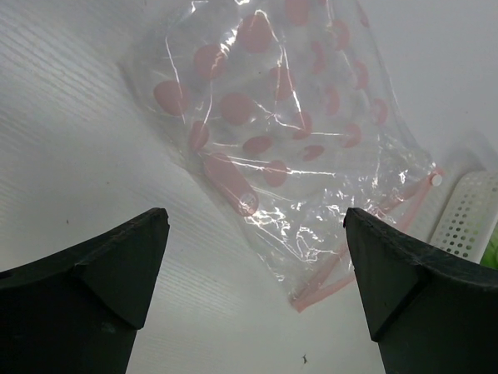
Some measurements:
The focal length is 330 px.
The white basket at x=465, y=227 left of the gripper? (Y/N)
N

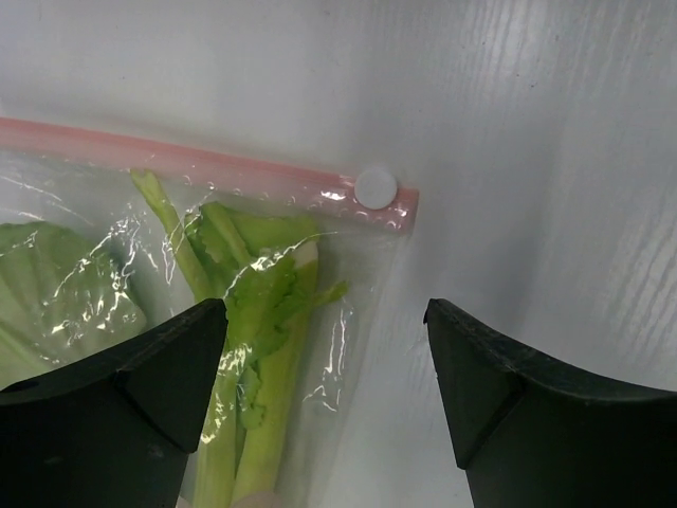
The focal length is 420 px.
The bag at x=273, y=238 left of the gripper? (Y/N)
Y

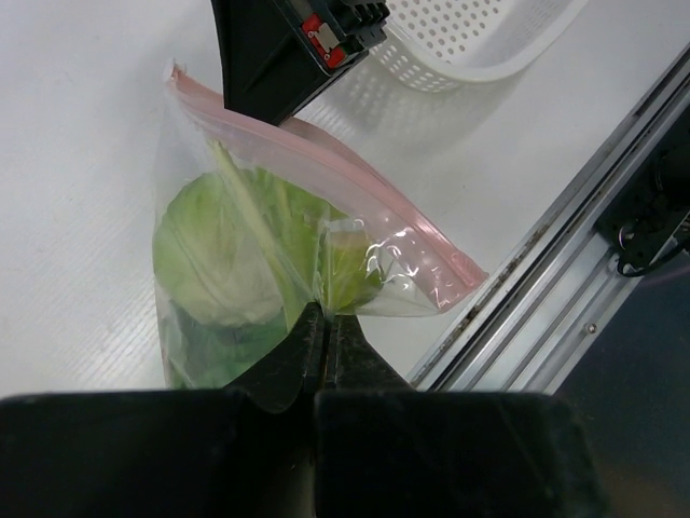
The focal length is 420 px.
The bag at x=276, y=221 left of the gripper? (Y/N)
Y

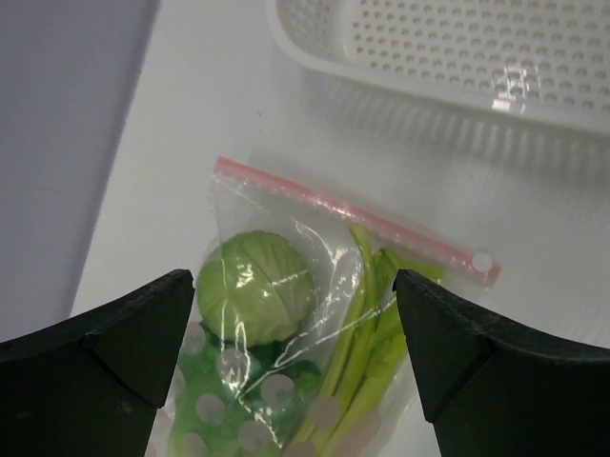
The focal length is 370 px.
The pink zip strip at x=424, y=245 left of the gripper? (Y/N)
N

